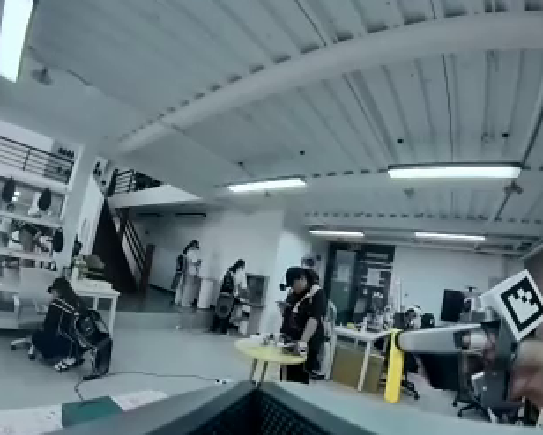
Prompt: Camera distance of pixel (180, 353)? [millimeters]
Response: That's 3210 mm.

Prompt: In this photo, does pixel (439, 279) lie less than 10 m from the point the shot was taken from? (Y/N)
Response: Y

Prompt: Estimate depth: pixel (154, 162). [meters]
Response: About 4.115 m from the camera.

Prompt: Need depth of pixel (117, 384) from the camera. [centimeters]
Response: About 196.2 cm from the camera.

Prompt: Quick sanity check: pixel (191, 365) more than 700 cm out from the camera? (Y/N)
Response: N

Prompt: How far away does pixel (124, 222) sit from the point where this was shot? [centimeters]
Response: The depth is 544.4 cm.

